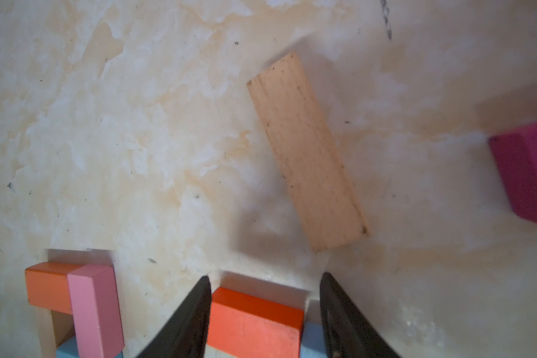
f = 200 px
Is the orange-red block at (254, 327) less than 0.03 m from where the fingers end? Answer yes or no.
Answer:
Yes.
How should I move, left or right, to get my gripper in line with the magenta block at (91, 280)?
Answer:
Left, I think.
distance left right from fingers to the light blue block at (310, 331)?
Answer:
Should be 23 mm right.
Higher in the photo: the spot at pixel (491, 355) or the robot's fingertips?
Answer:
In the photo, the robot's fingertips appear higher than the spot at pixel (491, 355).
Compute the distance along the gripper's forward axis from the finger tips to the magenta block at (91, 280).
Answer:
29 mm ahead.
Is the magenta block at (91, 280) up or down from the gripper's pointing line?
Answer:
Shift down.
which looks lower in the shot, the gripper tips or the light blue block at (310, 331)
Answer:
In the shot, the light blue block at (310, 331) appears lower than the gripper tips.
